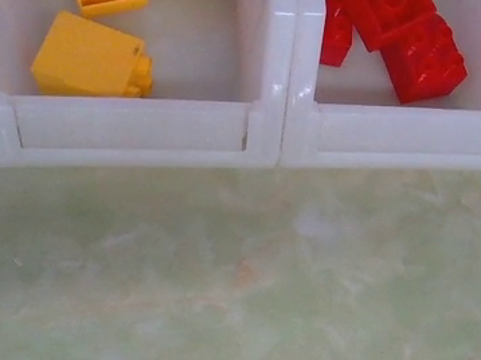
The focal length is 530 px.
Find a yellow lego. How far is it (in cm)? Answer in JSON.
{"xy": [86, 58], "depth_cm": 22.3}
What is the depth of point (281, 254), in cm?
25.4
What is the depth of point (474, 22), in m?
0.271
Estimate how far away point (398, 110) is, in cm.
23.1
